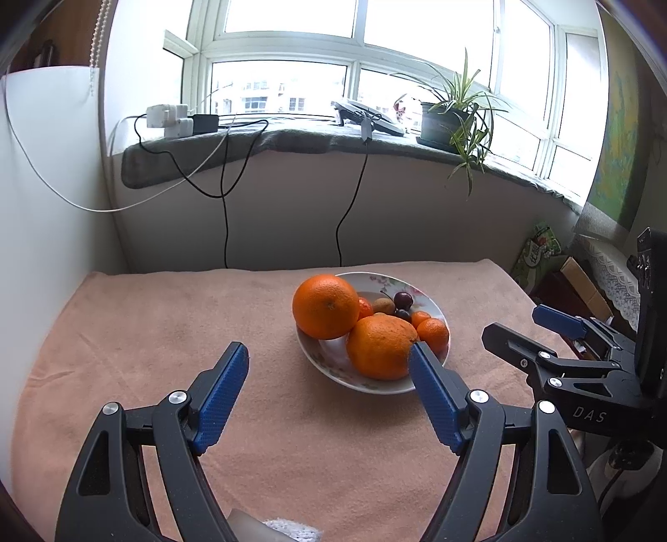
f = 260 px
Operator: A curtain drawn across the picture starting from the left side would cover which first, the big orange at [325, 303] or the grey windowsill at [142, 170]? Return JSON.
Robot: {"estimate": "the grey windowsill"}
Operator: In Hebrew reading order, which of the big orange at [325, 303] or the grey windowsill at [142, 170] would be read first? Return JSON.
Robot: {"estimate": "the big orange"}
